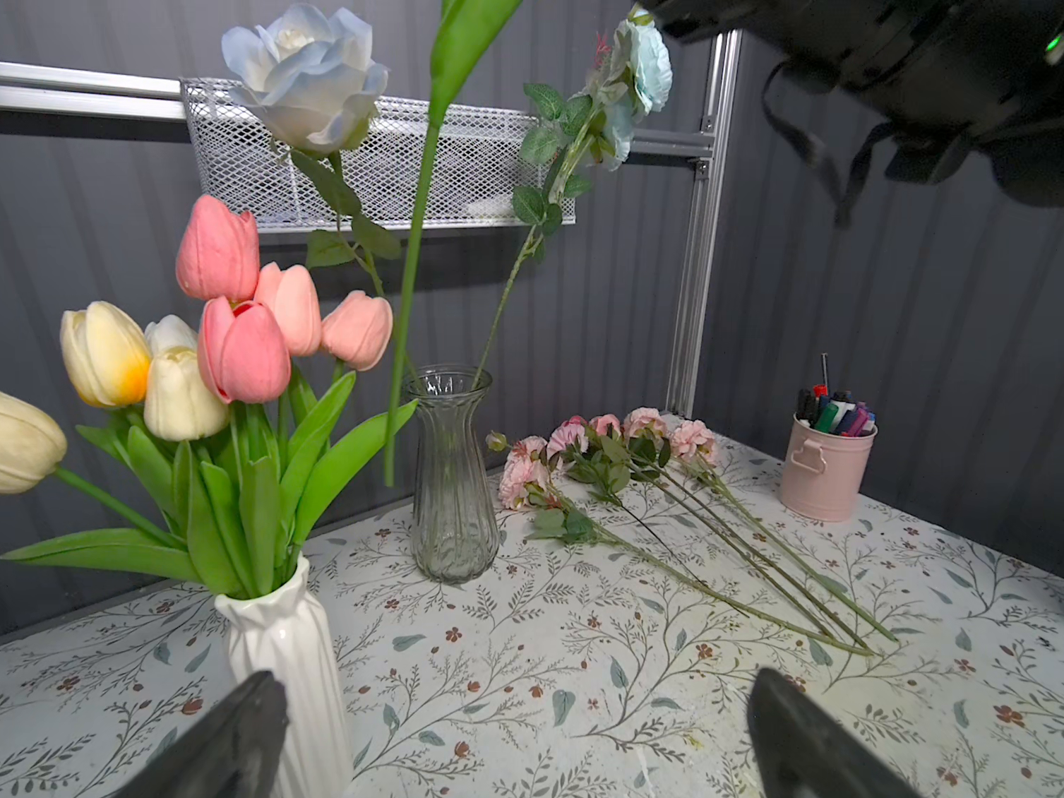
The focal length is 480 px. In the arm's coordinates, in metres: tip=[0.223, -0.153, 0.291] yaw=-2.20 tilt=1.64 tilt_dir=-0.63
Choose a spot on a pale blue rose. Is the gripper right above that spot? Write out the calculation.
Pale blue rose: at (311, 78)
Where the gripper would land: below the image
Offset right in the image ≈ -0.088 m
Offset up in the image ≈ 0.193 m
Image right, in the arm's axes = (cos(yaw), sin(yaw)) = (cos(-2.20), sin(-2.20)) = (-0.589, -0.808)
Image up, in the arm's axes = (-sin(yaw), cos(yaw)) = (0.808, -0.589)
Move = offset right · image right + offset up · image up = -0.088 · (-0.589, -0.808) + 0.193 · (0.808, -0.589) = (0.208, -0.043) m
New position = tip + move = (0.223, -0.153) + (0.208, -0.043) = (0.431, -0.196) m
Distance to move = √(0.208² + (-0.043)²) = 0.212 m
Lined up (within 0.02 m)? 0.212 ≥ 0.02, so no
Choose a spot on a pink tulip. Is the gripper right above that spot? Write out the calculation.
Pink tulip: at (217, 254)
Where the gripper would land: below the image
Offset right in the image ≈ -0.134 m
Offset up in the image ≈ 0.164 m
Image right, in the arm's axes = (cos(yaw), sin(yaw)) = (cos(-2.20), sin(-2.20)) = (-0.589, -0.808)
Image up, in the arm's axes = (-sin(yaw), cos(yaw)) = (0.808, -0.589)
Move = offset right · image right + offset up · image up = -0.134 · (-0.589, -0.808) + 0.164 · (0.808, -0.589) = (0.211, 0.012) m
New position = tip + move = (0.223, -0.153) + (0.211, 0.012) = (0.434, -0.141) m
Distance to move = √(0.211² + 0.012²) = 0.211 m
Lined up (within 0.02 m)? 0.211 ≥ 0.02, so no
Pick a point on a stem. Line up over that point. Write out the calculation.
Stem: at (67, 474)
Where the gripper would land: below the image
Offset right in the image ≈ -0.195 m
Offset up in the image ≈ 0.115 m
Image right, in the arm's axes = (cos(yaw), sin(yaw)) = (cos(-2.20), sin(-2.20)) = (-0.589, -0.808)
Image up, in the arm's axes = (-sin(yaw), cos(yaw)) = (0.808, -0.589)
Move = offset right · image right + offset up · image up = -0.195 · (-0.589, -0.808) + 0.115 · (0.808, -0.589) = (0.208, 0.090) m
New position = tip + move = (0.223, -0.153) + (0.208, 0.090) = (0.431, -0.063) m
Distance to move = √(0.208² + 0.090²) = 0.227 m
Lined up to begin with (within 0.02 m)? 0.227 ≥ 0.02, so no
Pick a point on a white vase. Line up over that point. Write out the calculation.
White vase: at (279, 640)
Where the gripper would land: below the image
Offset right in the image ≈ -0.139 m
Offset up in the image ≈ 0.140 m
Image right, in the arm's axes = (cos(yaw), sin(yaw)) = (cos(-2.20), sin(-2.20)) = (-0.589, -0.808)
Image up, in the arm's axes = (-sin(yaw), cos(yaw)) = (0.808, -0.589)
Move = offset right · image right + offset up · image up = -0.139 · (-0.589, -0.808) + 0.140 · (0.808, -0.589) = (0.195, 0.030) m
New position = tip + move = (0.223, -0.153) + (0.195, 0.030) = (0.418, -0.123) m
Distance to move = √(0.195² + 0.030²) = 0.197 m
Lined up to begin with (within 0.02 m)? 0.197 ≥ 0.02, so no
